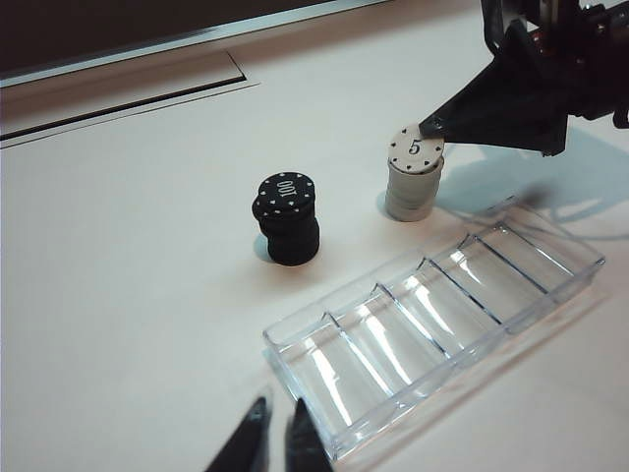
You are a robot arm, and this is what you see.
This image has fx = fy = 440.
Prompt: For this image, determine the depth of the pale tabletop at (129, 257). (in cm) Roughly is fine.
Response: 33 cm

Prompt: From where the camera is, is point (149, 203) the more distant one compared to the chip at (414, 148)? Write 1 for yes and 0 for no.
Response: 1

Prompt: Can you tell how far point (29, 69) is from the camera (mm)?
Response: 546 mm

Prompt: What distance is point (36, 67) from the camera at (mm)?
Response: 547 mm

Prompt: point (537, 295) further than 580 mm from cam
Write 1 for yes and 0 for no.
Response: 0

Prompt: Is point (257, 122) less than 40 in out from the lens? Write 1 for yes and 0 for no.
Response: 1

